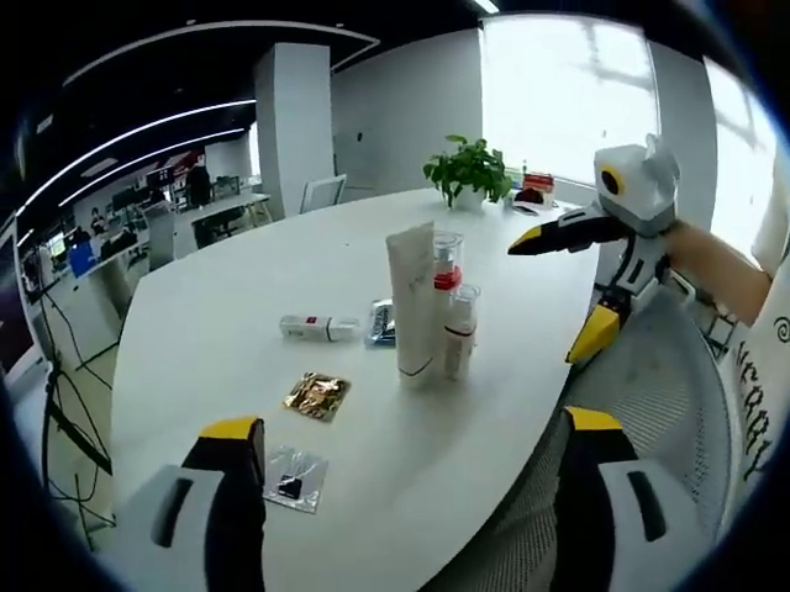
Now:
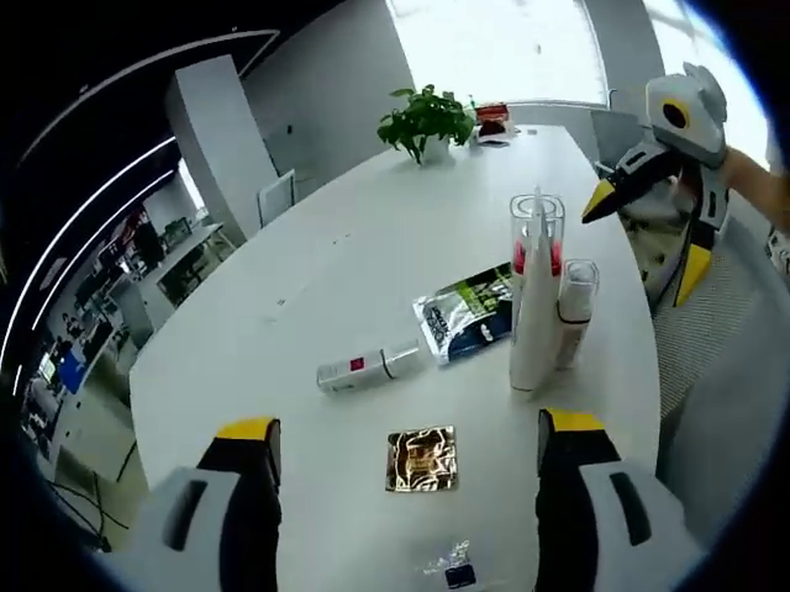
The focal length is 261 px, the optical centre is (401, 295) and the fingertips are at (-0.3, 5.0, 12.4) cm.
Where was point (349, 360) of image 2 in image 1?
[307, 317]
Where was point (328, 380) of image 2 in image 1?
[288, 324]
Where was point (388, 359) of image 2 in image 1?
[332, 325]
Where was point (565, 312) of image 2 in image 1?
[449, 321]
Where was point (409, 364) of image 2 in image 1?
[344, 334]
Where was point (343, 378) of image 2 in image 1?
[299, 325]
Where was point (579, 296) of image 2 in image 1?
[461, 311]
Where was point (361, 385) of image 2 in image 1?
[309, 336]
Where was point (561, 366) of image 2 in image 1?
[450, 375]
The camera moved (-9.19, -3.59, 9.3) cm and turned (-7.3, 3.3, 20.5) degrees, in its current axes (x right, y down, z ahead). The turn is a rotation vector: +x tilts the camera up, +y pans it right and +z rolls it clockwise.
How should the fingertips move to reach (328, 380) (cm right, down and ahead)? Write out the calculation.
Match in image 1: (288, 324)
Lens distortion: small
Without the rotation = (288, 324) rotated by (7.3, -3.3, -20.5) degrees = (284, 332)
Disparity in y = 332 - 380 = -48 px
Pixels from centre = 332 - 295 = 37 px
Depth = (focal length × move down - pixels from centre × move ahead) / disparity = (261 × (-3.59) - 37 × 9.3) / (-48) = (-936.99 - 344.1) / (-48) = -1281.09 / (-48) = 26.7 cm
Right of the camera ≈ -7.9 cm
Down from the camera ≈ 9.3 cm
From the fingertips = (right, down, depth) - fingertips = (-7.9, 9.3, 26.7) - (-0.3, 5.0, 12.4) = (-7.6, 4.3, 14.3) cm
If I closed now, would that point be between the fingertips? no
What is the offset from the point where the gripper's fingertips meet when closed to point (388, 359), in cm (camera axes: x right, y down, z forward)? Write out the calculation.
Match in image 1: (332, 325)
Lens distortion: small
Without the rotation = (332, 325) rotated by (7.3, -3.3, -20.5) degrees = (326, 317)
Disparity in x = 326 - 388 = -62 px
Pixels from centre = 326 - 401 = -75 px
Depth = (focal length × move right - pixels from centre × move ahead) / disparity = (261 × (-9.19) - (-75) × 9.3) / (-62) = (-2398.59 - (-697.5)) / (-62) = -1701.09 / (-62) = 27.4 cm
Right of the camera ≈ -1.4 cm
Down from the camera ≈ 6.9 cm
From the fingertips = (right, down, depth) - fingertips = (-1.4, 6.9, 27.4) - (-0.3, 5.0, 12.4) = (-1.1, 1.9, 15.0) cm
If I closed now, would that point be between the fingertips? no
